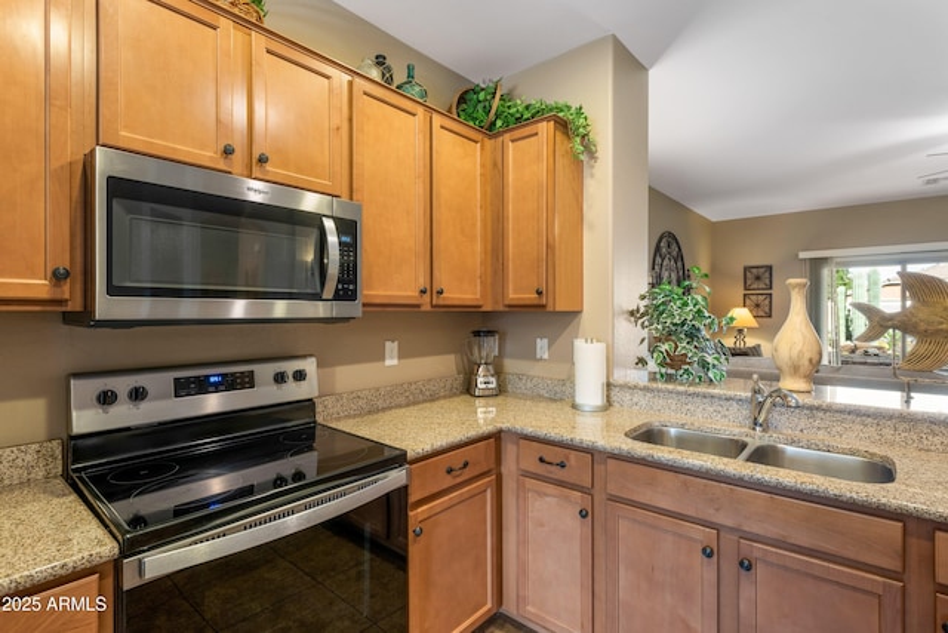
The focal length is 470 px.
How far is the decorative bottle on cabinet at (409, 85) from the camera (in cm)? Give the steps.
Opposite edges: (396, 84), (427, 100)
Real span ≈ 15.2 cm
Span in the image = √((427 − 396)² + (100 − 84)²) = 35 px
Depth = focal length × real span ÷ span in the image = 470 × 15.2 ÷ 35 = 204.1 cm
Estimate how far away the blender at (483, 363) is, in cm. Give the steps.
Opposite edges: (483, 329), (483, 396)
Real span ≈ 36.5 cm
Span in the image = 396 − 329 = 67 px
Depth = focal length × real span ÷ span in the image = 470 × 36.5 ÷ 67 = 256.0 cm
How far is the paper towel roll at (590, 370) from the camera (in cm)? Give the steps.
Opposite edges: (590, 338), (591, 411)
Real span ≈ 33.4 cm
Span in the image = √((591 − 590)² + (411 − 338)²) = 73 px
Depth = focal length × real span ÷ span in the image = 470 × 33.4 ÷ 73 = 215.0 cm
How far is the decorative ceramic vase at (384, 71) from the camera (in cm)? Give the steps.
Opposite edges: (379, 53), (391, 85)
Real span ≈ 14.7 cm
Span in the image = √((391 − 379)² + (85 − 53)²) = 34 px
Depth = focal length × real span ÷ span in the image = 470 × 14.7 ÷ 34 = 203.2 cm
